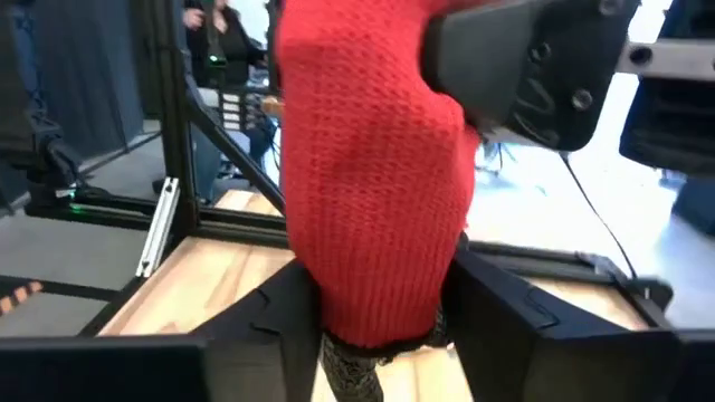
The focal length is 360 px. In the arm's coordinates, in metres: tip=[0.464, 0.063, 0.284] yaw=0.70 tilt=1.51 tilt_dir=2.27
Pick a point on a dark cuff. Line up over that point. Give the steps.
Dark cuff: pixel (358, 356)
Where the gripper would land: below the image
Gap right in the image ≈ -0.009 m
Gap up in the image ≈ -0.025 m, after correcting for the viewing angle (in raw pixels, the point is above the landing spot)
Image right, in the arm's axes = (cos(yaw), sin(yaw)) = (cos(0.70), sin(0.70)) = (0.765, 0.644)
Image up, in the arm's axes = (-sin(yaw), cos(yaw)) = (-0.644, 0.765)
Move = gap right * image right + gap up * image up = -0.009 * (0.765, 0.644) + (-0.025) * (-0.644, 0.765) = (0.009, -0.025) m
Target = tip + move = (0.464, 0.063) + (0.009, -0.025) = (0.473, 0.038) m
Length of the move = sqrt(0.009^2 + (-0.025)^2) = 0.027 m
Lined up before moving (within 0.02 m)? 0.027 >= 0.02, so no
